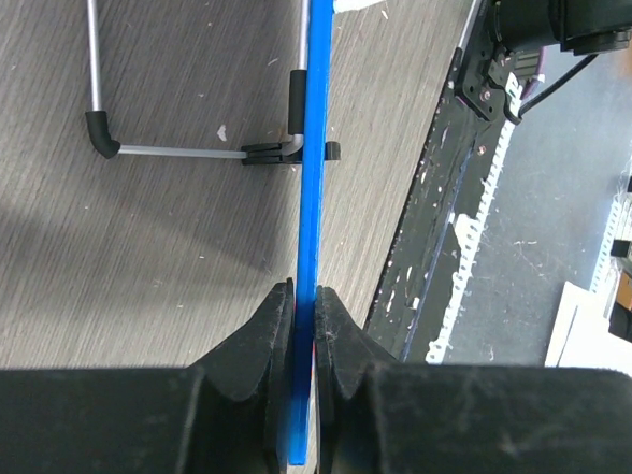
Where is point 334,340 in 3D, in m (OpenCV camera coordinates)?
(0.004, 0.021, 0.096)

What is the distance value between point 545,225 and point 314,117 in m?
0.574

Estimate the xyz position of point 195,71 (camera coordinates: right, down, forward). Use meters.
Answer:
(-0.076, -0.104, 0.289)

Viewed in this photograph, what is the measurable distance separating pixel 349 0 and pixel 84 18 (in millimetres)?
153

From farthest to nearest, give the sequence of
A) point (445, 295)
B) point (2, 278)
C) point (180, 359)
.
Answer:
point (445, 295) > point (180, 359) > point (2, 278)

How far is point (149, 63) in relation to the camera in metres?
0.271

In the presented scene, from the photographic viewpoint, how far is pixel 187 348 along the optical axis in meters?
0.308

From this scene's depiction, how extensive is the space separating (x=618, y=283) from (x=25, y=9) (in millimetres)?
904

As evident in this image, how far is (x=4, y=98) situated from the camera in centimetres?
22.8

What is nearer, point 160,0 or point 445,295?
point 160,0

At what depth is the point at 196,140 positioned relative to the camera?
0.967 ft

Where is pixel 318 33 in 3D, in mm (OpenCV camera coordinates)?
(1, -52, 119)

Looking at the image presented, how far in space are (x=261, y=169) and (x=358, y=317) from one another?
16.3 centimetres

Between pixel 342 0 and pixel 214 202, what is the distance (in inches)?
6.39

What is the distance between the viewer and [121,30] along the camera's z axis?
25.9 cm

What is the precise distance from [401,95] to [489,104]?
130mm

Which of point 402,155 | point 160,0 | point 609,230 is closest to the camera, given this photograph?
point 160,0

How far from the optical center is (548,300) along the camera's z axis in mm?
642

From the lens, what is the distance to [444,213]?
46.8 cm

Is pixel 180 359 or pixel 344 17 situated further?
pixel 344 17

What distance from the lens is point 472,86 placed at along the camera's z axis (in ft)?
1.517

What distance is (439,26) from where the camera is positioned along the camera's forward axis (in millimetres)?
433

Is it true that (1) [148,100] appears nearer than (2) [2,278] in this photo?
No
